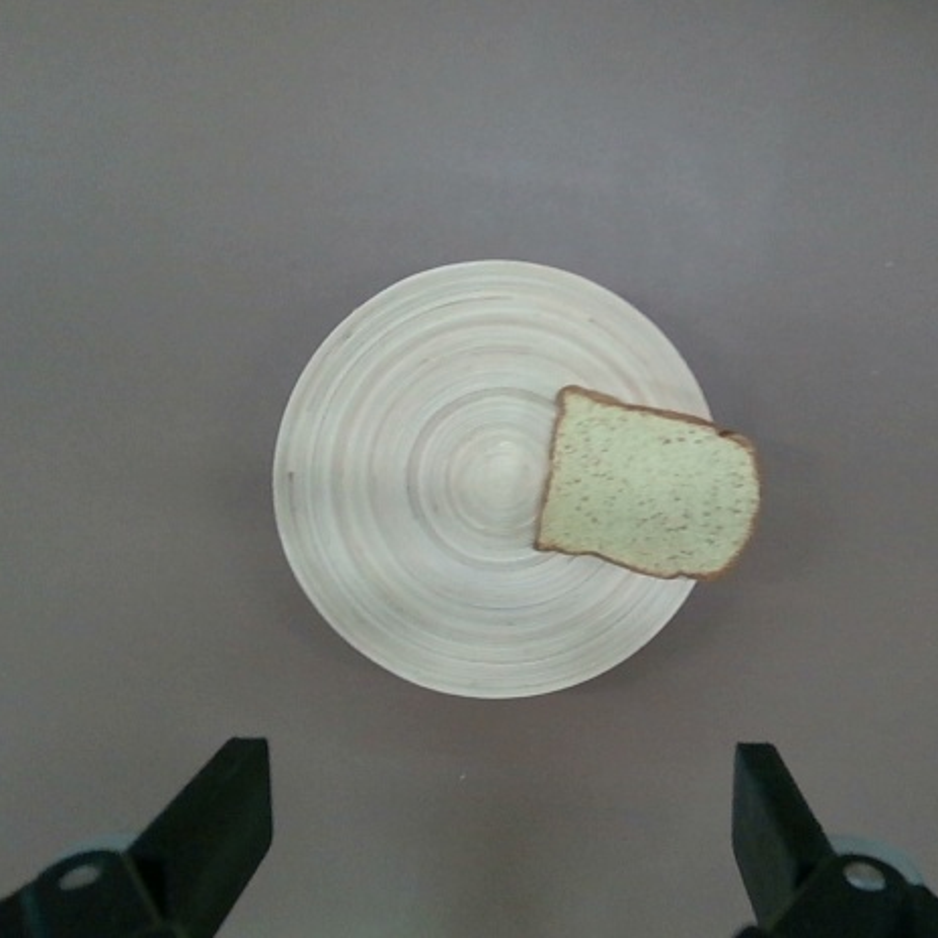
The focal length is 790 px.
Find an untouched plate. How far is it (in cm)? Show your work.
Location: (412, 456)
Edges: (465, 693), (511, 262)
Size in the image = sqrt((511 - 465)^2 + (693 - 262)^2) = 433 px
True size: about 29.8 cm
Distance from the camera = focal length * true size / size in the image = 790 * 29.8 / 433 = 54.4 cm
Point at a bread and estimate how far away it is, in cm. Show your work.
Location: (651, 487)
Edges: (550, 466), (757, 514)
Size in the image = sqrt((757 - 550)^2 + (514 - 466)^2) = 212 px
True size: about 14.0 cm
Distance from the camera = focal length * true size / size in the image = 790 * 14.0 / 212 = 52.2 cm
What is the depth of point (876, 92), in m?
0.522
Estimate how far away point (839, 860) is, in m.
0.107
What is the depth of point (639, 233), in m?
0.537
